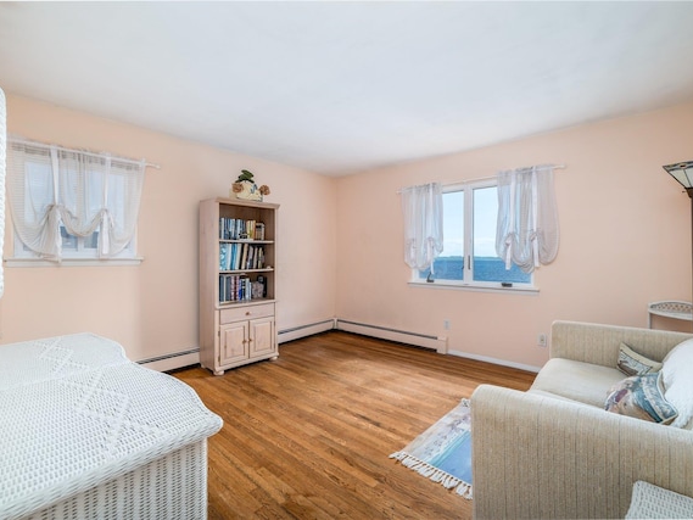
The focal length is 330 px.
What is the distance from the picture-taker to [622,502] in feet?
3.19

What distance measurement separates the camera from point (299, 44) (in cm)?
188

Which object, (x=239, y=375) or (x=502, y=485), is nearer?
(x=502, y=485)

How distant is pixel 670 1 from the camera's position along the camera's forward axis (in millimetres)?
1572

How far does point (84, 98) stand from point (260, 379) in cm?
275

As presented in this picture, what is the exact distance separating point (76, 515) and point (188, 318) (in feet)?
9.70

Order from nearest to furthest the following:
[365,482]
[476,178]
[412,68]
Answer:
[365,482] < [412,68] < [476,178]

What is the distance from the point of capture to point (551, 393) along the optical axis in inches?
69.5

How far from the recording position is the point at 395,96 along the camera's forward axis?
98.1 inches

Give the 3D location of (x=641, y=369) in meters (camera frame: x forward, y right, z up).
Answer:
(1.86, 1.68, -0.62)

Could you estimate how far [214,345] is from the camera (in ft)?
10.6

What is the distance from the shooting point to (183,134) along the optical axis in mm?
3276

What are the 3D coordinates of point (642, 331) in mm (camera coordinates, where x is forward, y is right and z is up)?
(2076, 1883, -457)

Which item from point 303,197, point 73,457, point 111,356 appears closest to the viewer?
point 73,457

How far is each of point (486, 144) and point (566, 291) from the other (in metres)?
1.72

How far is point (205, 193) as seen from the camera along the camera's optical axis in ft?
11.8

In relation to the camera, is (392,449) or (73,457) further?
(392,449)

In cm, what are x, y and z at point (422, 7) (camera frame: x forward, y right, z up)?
(160, 37, 124)

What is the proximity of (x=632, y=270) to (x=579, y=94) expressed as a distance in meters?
1.58

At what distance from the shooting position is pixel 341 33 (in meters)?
1.78

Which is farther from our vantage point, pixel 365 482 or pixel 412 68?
pixel 412 68

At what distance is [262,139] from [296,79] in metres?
1.27

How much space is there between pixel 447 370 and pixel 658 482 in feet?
8.20
